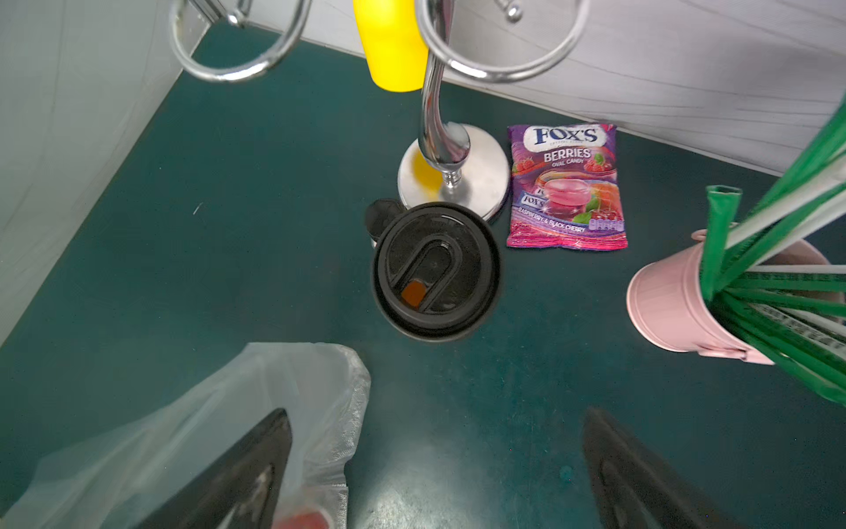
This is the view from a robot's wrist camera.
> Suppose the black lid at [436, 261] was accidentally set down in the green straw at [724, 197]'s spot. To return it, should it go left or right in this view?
left
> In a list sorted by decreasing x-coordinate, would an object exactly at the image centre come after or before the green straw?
after
